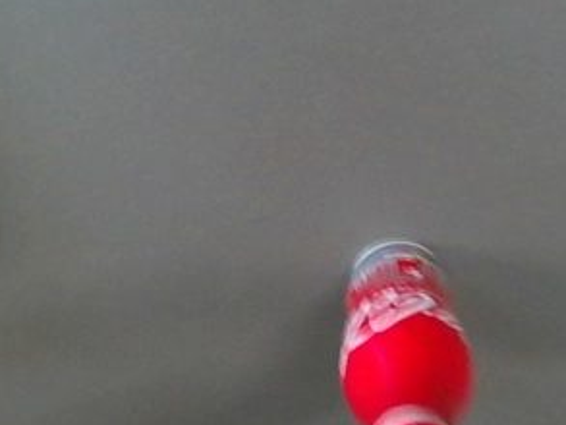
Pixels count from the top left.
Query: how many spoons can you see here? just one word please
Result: zero
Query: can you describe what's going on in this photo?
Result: a red bottle-shaped container with a pink and white pattern on it sits near the bottom of the view, to the right of the middle. the rest is a plain grey surface with soft shadows, and the picture is a bit blurry.
Query: Is the spot at pixel (221, 80) nearer than 200 mm to the camera or not? True or false?
Result: false
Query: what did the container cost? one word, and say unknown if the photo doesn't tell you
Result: unknown
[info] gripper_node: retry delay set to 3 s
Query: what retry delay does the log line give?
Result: the retry delay is 3 s.
Query: How much more distant from the viewpoint is the table at pixel (509, 16) than the bottle at pixel (402, 379)? No need to be exact. Answer in a sentence.
Result: The table at pixel (509, 16) is farther by 103 mm.
Query: Estimate how far from the lens the spot at pixel (194, 290) is. No need to be exact. Tell me briefly.
Result: 397 mm, roughly.
